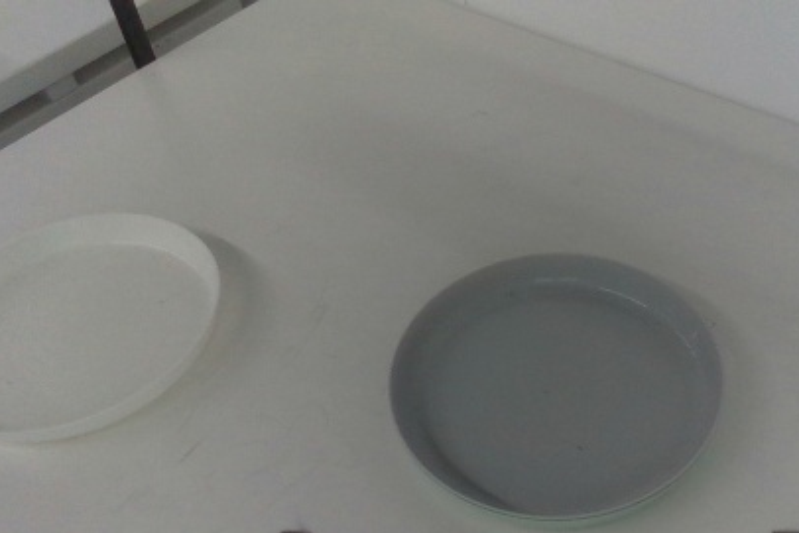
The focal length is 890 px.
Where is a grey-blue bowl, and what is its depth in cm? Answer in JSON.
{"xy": [553, 384], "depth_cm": 51.1}
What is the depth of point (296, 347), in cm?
55.4
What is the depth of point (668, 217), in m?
0.591
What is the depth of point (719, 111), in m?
0.654
